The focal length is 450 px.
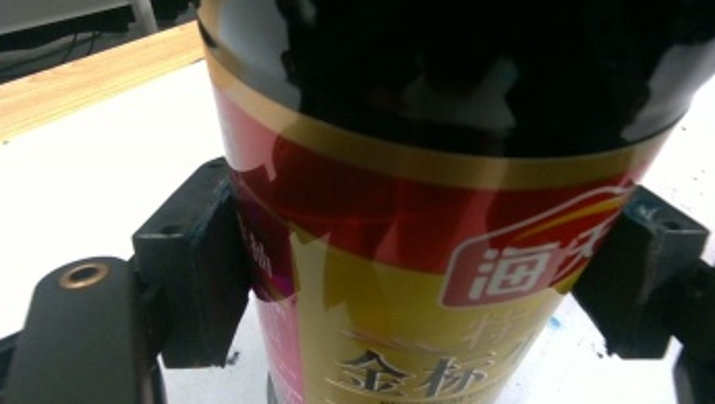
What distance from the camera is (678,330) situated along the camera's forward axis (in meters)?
0.076

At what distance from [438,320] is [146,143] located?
30.5cm

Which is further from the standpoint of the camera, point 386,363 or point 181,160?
point 181,160

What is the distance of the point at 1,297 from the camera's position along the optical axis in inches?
6.98

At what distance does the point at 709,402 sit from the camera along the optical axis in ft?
0.212

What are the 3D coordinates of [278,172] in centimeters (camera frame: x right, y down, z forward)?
(-1.0, -0.4, 5.7)

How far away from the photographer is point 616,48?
0.134 feet

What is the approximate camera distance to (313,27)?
0.141ft

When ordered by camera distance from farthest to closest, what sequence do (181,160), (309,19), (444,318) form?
(181,160)
(444,318)
(309,19)

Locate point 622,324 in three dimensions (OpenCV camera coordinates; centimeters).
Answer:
(5.0, 2.3, 8.1)

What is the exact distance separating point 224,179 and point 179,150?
261 mm

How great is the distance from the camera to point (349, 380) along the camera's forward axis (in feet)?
0.261

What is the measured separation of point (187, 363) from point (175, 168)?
0.823 feet

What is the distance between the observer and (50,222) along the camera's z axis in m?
0.221

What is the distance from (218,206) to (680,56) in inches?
2.76

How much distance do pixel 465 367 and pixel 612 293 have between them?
34 millimetres

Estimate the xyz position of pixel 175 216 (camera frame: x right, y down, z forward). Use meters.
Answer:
(-0.031, 0.003, 0.078)

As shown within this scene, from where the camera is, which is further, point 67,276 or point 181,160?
point 181,160

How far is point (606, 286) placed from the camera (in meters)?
0.085

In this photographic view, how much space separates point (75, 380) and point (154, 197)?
23.7cm

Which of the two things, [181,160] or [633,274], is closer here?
[633,274]

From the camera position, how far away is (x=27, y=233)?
0.210 meters

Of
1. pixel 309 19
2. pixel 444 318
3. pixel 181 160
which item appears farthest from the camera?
pixel 181 160
